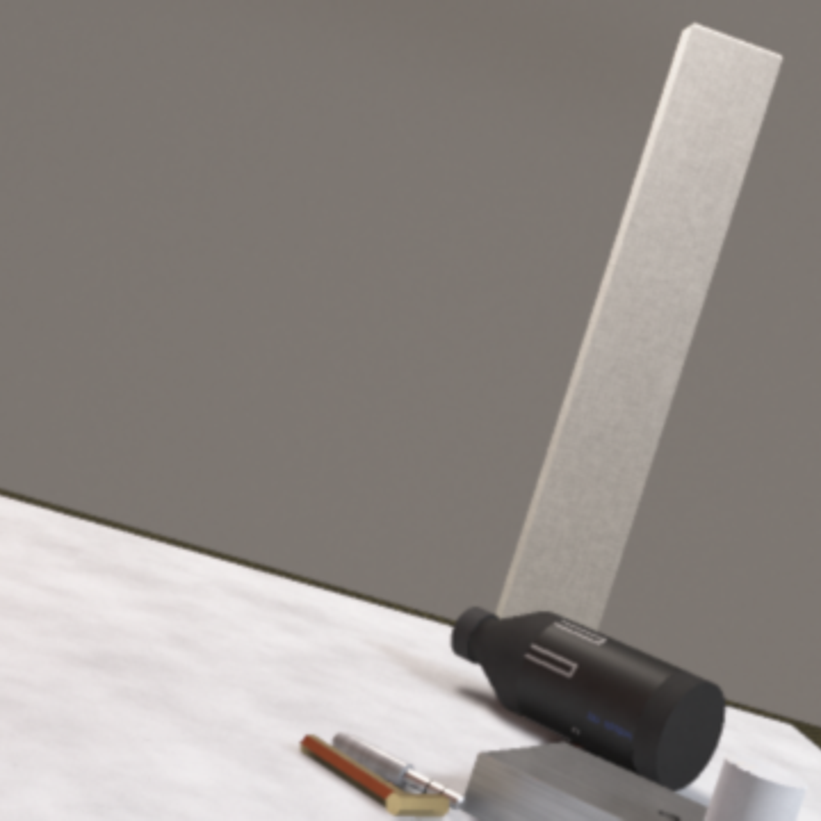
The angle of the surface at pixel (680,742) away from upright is 0 deg.
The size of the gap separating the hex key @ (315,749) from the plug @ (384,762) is 0.005 metres.
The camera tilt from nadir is 88 deg.
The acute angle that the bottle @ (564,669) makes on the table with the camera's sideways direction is 43 deg.
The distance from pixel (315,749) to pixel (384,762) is 0.029 metres.
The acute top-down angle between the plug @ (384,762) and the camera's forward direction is 53 deg.
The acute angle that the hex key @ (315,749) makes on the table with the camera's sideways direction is 49 deg.
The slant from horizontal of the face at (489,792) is 90 deg.
